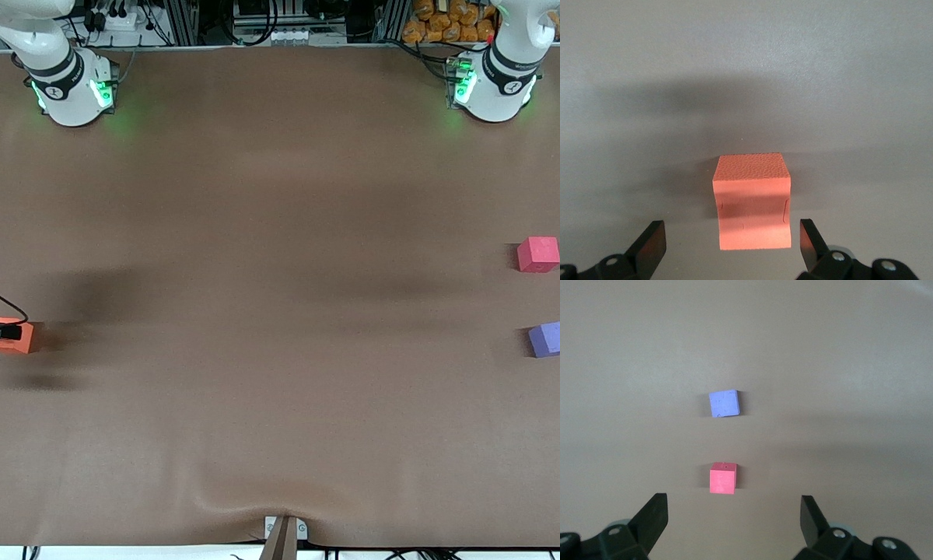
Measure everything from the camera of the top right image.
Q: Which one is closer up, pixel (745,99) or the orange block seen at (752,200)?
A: The orange block seen at (752,200).
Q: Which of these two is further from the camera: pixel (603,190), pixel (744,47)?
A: Pixel (603,190).
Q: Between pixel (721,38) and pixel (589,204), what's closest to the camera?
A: Pixel (721,38).
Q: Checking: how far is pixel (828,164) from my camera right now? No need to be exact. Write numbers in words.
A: Two hundred thirty-three millimetres.
